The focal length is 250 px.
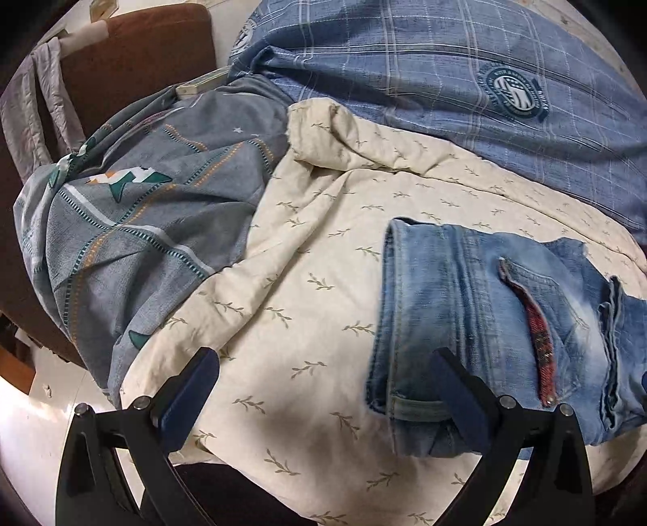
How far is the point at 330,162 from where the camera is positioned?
30.5cm

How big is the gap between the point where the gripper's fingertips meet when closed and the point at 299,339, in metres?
0.068

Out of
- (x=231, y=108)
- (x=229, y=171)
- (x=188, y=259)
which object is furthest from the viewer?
(x=231, y=108)

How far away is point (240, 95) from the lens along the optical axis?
34.7 cm

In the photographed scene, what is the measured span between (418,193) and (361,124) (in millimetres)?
160

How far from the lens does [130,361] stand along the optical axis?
0.150 m

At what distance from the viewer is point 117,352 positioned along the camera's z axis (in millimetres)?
149

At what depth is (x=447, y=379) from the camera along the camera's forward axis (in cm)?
8.8

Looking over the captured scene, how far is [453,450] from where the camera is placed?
0.105 metres

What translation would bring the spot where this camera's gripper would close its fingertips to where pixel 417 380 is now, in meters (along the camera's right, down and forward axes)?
(0.056, 0.025, -0.001)

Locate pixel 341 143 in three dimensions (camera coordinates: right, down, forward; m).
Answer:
(0.028, -0.195, 0.320)

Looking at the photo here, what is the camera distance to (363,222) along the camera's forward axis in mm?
268

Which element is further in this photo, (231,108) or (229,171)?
(231,108)

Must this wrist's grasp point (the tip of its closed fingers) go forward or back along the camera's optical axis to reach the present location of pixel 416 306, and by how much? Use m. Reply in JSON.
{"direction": "forward", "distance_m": 0.021}

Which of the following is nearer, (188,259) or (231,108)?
(188,259)

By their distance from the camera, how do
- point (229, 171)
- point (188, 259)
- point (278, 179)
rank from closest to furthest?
point (188, 259)
point (229, 171)
point (278, 179)

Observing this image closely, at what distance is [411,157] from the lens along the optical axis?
1.104 ft

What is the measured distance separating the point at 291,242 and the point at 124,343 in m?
0.184

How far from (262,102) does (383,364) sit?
44.2 cm

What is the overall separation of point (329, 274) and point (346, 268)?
1.7 cm

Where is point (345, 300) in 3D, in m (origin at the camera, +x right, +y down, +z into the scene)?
(0.020, 0.019, 0.212)

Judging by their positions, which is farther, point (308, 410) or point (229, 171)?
point (229, 171)

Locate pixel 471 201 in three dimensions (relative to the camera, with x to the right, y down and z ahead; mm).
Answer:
(209, -107, 290)

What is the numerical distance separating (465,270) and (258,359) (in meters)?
0.172

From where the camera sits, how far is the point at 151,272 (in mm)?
174

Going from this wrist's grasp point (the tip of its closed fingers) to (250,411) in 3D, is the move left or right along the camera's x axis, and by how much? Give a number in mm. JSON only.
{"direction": "left", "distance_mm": 52}

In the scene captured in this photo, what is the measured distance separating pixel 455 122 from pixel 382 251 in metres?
0.320
